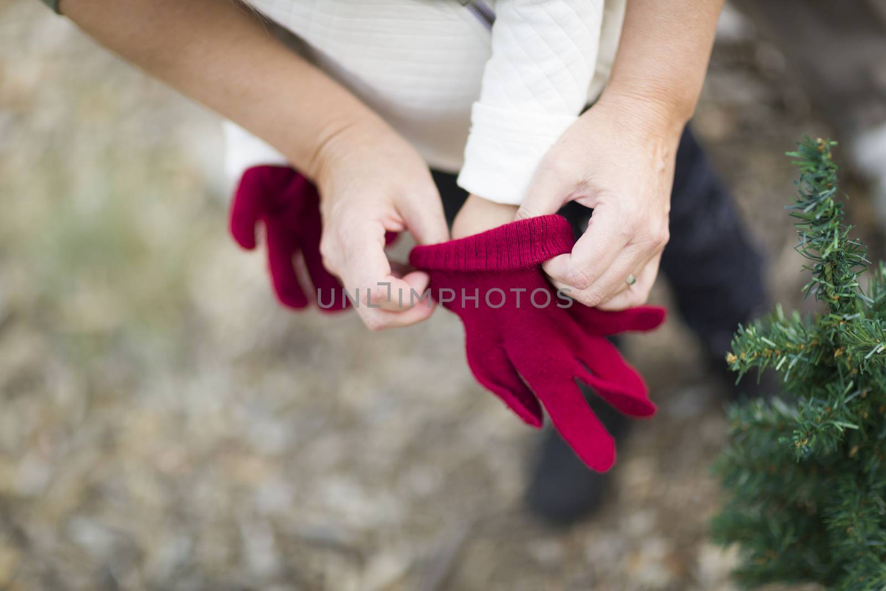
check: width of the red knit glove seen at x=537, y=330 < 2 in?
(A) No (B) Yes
A
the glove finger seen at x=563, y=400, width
0.8 in
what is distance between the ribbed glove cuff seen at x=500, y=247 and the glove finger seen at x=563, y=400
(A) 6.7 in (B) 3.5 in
B
